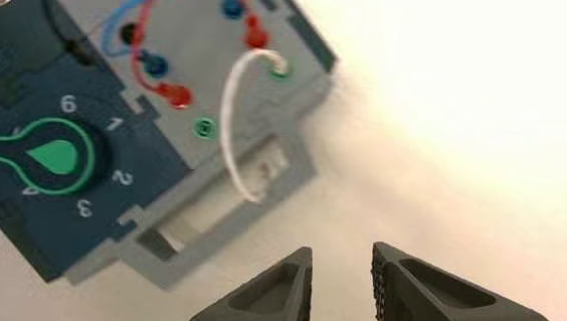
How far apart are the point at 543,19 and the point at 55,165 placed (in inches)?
14.45

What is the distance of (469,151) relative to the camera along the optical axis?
34.1 cm

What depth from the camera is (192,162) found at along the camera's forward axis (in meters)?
0.260

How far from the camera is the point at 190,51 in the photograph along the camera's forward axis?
0.260 m

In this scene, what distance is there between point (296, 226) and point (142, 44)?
174 mm

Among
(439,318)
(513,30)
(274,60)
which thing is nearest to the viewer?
(439,318)

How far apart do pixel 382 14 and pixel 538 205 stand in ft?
0.669

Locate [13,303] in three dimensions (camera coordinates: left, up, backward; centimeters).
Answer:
(21.4, -11.4, -35.1)

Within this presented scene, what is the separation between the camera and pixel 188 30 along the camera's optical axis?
260mm

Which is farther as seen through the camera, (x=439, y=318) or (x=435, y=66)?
(x=435, y=66)

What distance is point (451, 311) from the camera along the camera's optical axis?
83 millimetres

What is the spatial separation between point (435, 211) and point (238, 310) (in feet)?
0.944

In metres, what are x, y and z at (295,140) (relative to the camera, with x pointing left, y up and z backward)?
(-0.008, 0.012, -0.259)

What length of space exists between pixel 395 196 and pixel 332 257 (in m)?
0.071

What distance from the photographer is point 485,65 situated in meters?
0.340

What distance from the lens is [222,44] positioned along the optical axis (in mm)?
260

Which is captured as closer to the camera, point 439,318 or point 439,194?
point 439,318

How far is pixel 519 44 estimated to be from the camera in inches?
13.30

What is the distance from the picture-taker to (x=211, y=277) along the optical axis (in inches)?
13.60

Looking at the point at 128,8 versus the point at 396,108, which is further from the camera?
the point at 396,108

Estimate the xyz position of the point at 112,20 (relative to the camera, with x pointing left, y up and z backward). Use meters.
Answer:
(0.099, 0.081, -0.262)

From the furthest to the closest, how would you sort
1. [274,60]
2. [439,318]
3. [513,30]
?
[513,30], [274,60], [439,318]

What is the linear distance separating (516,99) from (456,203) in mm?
99
